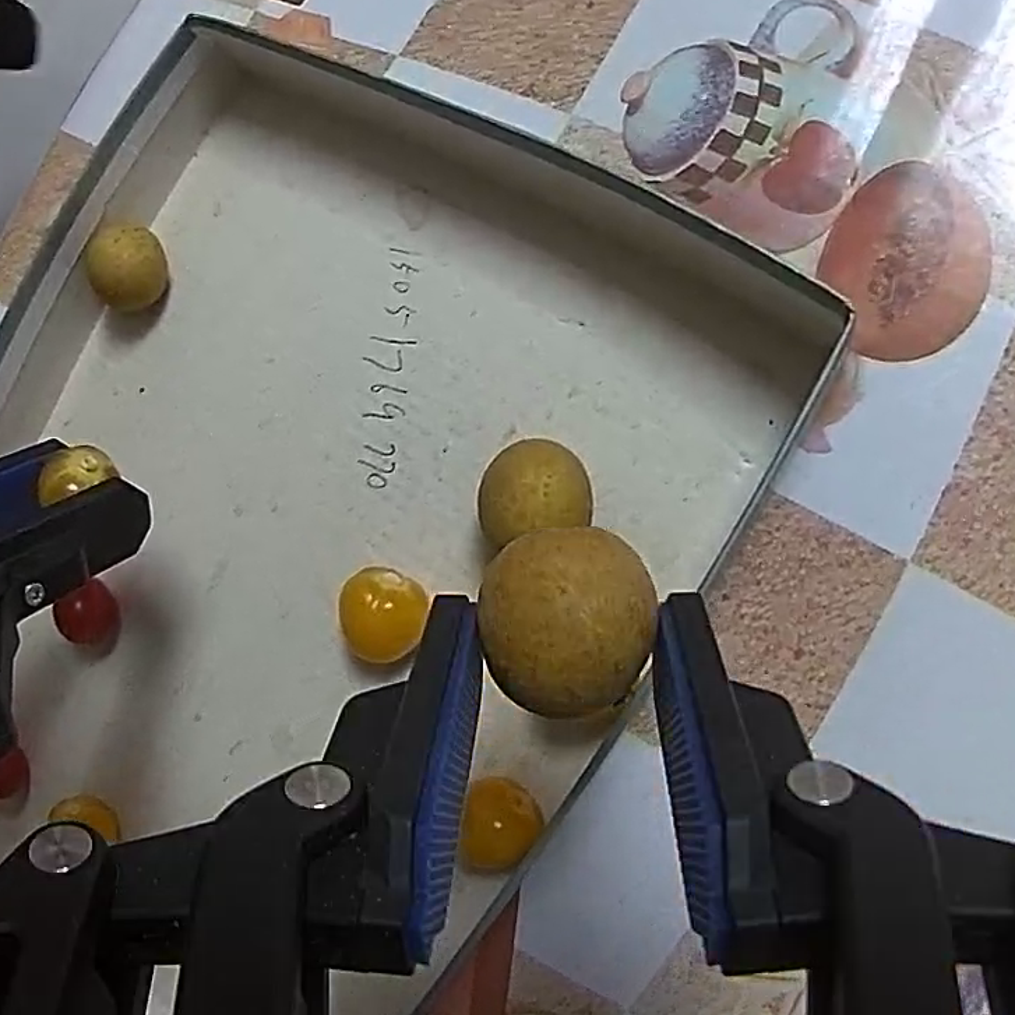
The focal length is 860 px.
Input: Which way should someone move the red cherry tomato at column 83, row 616 so it appears centred left-to-right in the photo, with the camera unchanged?
Output: right
Input: To get the tan round fruit at column 564, row 616 over to the red cherry tomato at column 83, row 616, would it have to go right or left in the image?
Output: left
Input: Taking the red cherry tomato at column 83, row 616 as the reference, is the tan round fruit at column 564, row 616 farther or closer from the camera's point of view?
Output: closer
Input: Is the 1 centimeter opening of the gripper too small for the tan round fruit at column 564, row 616?
Output: yes
